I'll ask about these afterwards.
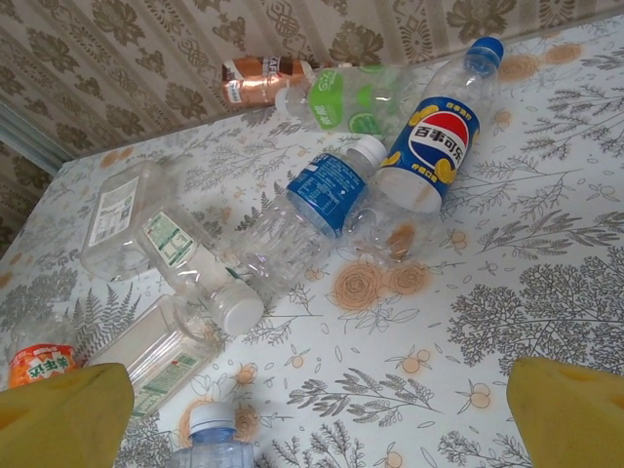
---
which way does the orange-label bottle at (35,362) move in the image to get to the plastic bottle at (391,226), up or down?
up
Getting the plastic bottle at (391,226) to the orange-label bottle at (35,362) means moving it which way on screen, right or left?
left
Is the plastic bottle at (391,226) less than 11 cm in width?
yes
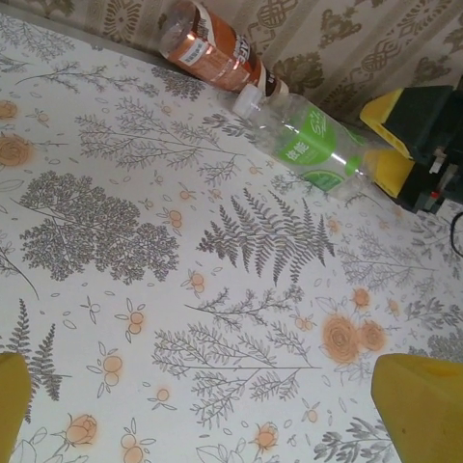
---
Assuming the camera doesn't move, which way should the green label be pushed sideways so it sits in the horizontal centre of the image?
left
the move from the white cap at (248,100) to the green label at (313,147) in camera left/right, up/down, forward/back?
6.5 cm to the right, 4.8 cm down and 0.4 cm back
